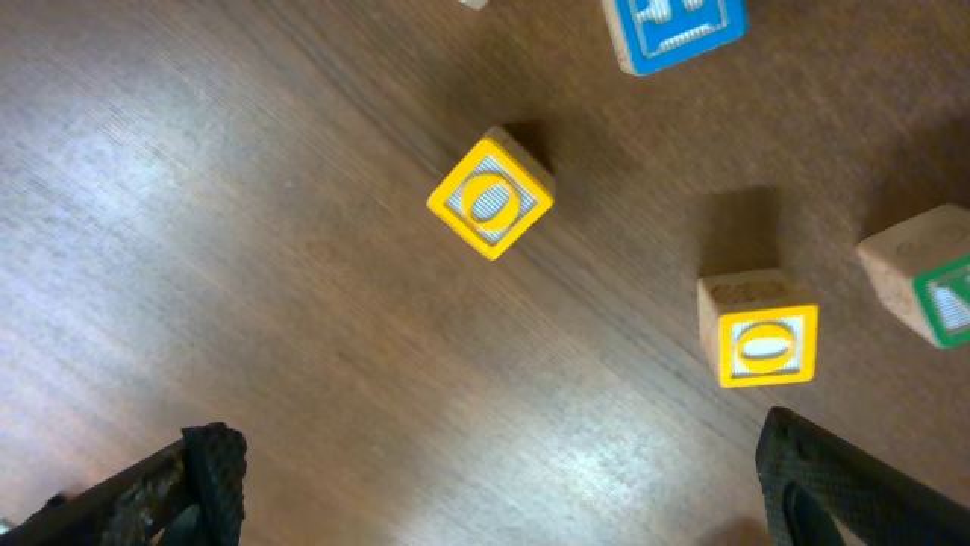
What planar move lines the claw up with the yellow-faced cube at pixel (490, 199), no forward motion (mm)?
About 2 millimeters to the right and 24 millimeters up.

Going 60 millimeters along the direction the fingers point: short of the yellow-faced cube at pixel (490, 199) still? Yes or no?
yes

